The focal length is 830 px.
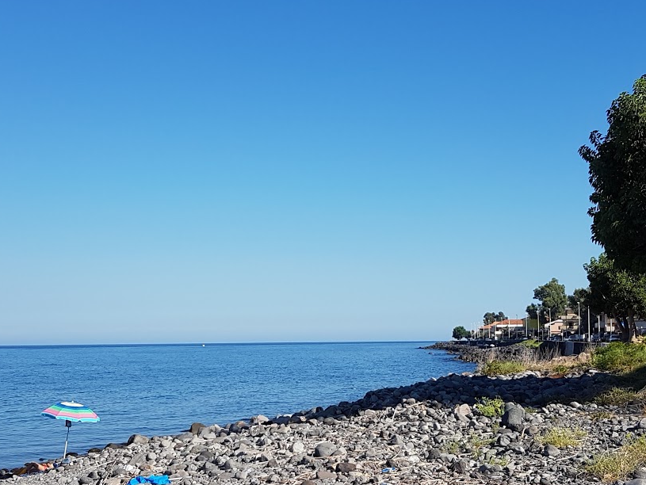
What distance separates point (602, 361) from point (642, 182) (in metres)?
9.33

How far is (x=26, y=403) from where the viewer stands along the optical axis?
46.6 meters

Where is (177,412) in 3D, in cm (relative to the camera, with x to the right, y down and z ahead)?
(-709, 827, 3942)

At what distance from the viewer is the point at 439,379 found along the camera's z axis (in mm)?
27335

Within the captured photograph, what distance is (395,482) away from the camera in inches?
490

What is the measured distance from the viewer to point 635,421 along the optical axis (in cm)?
1537

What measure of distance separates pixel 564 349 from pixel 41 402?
32759 millimetres

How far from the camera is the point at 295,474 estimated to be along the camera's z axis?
1373cm

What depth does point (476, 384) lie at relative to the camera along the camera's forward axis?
24.4m

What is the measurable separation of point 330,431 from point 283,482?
449cm

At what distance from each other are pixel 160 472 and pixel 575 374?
17.2 m

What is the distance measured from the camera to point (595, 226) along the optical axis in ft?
69.2

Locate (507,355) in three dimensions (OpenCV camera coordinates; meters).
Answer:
(13.20, 8.17, 59.35)

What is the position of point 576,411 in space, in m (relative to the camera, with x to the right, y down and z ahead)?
(5.30, 3.56, 17.25)

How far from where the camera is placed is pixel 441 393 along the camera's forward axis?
73.1 feet

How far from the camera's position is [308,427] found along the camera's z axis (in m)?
18.8
